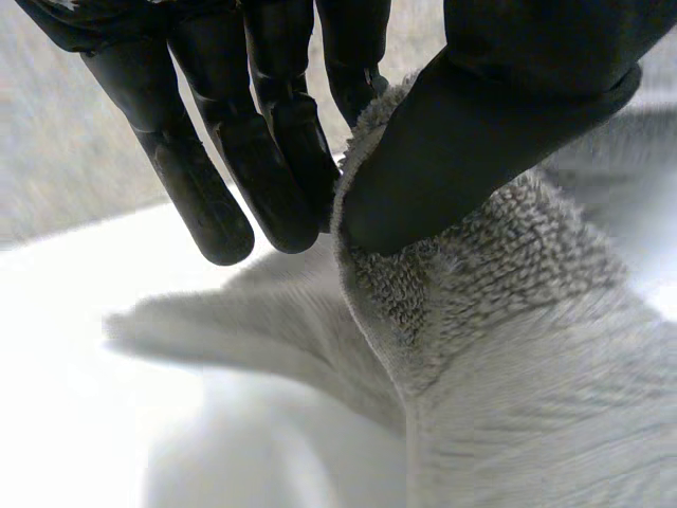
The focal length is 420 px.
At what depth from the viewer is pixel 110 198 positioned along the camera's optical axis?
0.588 m

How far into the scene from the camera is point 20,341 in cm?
32.4

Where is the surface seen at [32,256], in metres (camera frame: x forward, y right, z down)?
(0.501, -0.374, -0.001)

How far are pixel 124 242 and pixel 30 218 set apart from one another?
171mm

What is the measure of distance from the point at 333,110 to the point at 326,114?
15mm

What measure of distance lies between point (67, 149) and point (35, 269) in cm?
17.9

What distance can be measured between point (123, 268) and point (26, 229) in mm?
245

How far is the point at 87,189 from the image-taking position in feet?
1.873

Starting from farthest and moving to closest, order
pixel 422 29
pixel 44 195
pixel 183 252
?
pixel 422 29, pixel 44 195, pixel 183 252

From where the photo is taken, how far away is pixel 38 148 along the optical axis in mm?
530

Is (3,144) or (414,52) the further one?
(414,52)

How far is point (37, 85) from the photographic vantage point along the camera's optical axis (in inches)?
20.03

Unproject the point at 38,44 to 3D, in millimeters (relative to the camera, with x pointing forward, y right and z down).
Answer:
(496, -363, -256)

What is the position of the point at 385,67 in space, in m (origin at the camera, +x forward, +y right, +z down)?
(0.710, 0.079, -0.327)

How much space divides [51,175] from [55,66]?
0.447 feet

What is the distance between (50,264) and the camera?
1.530ft

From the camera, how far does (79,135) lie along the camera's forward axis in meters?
0.546

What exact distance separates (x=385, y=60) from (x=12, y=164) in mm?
571

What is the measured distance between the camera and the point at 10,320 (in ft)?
1.177

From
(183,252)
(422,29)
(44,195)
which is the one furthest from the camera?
(422,29)

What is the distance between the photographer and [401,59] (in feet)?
2.363

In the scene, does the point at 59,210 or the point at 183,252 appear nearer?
the point at 183,252
